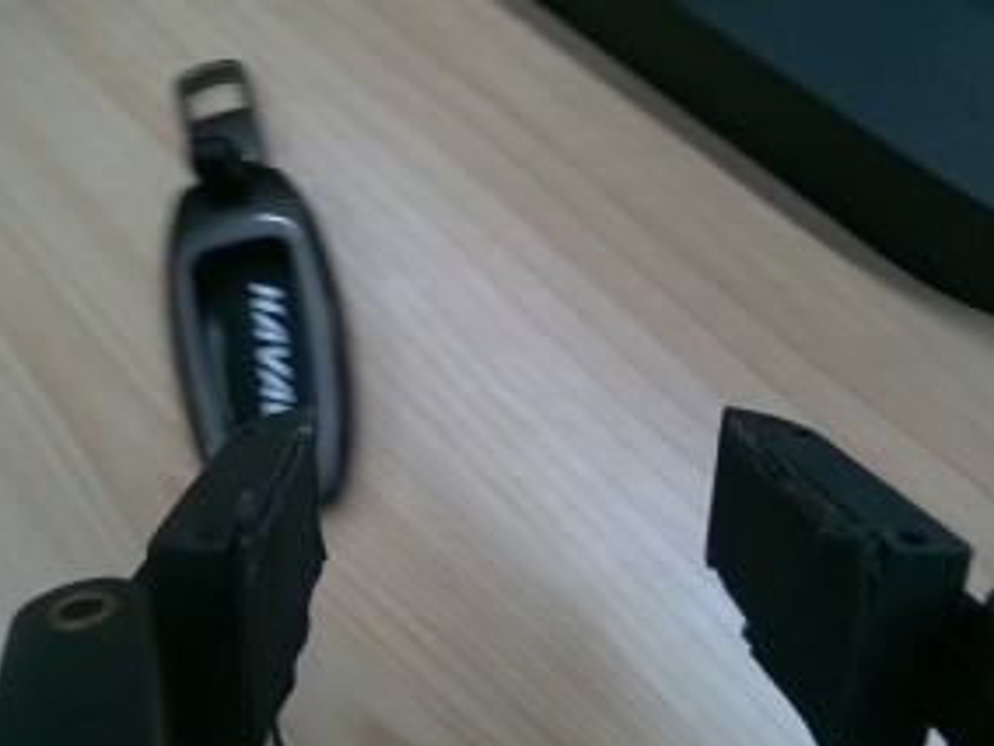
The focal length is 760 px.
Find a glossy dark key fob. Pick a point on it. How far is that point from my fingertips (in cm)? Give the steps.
Where the fingertips would meet: at (510, 464), depth ≈ 11.2 cm
Glossy dark key fob: at (253, 299), depth ≈ 17.8 cm
Forward = object depth - fingertip depth = 17.8 - 11.2 = 6.6 cm
Right of the fingertips ≈ -5.5 cm
Down from the fingertips ≈ -3.5 cm
Total distance = sqrt(forward^2 + right^2 + down^2) = sqrt(6.6^2 + (-5.5)^2 + (-3.5)^2) = 9.3 cm
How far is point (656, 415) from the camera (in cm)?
18.0
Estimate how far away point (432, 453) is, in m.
0.181
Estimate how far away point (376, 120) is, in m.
0.213
